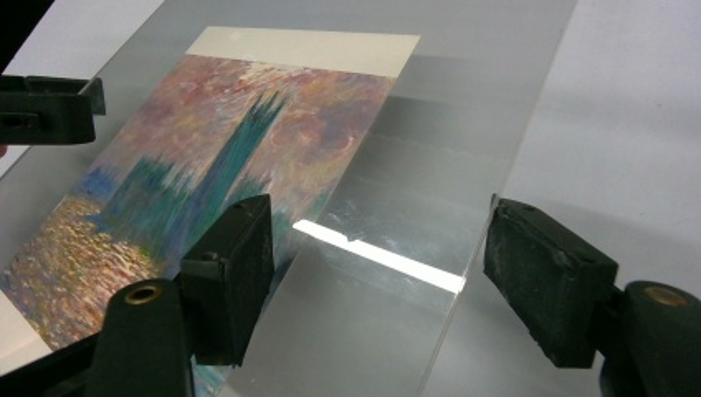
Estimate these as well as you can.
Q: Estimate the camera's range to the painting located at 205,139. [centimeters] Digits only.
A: 15.0
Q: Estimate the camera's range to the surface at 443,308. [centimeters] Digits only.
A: 12.2
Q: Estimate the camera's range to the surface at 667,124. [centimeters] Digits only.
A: 11.8
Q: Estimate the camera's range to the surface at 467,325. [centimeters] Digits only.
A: 12.3
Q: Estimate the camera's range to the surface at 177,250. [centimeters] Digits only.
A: 11.7
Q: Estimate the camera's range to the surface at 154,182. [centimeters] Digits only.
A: 14.7
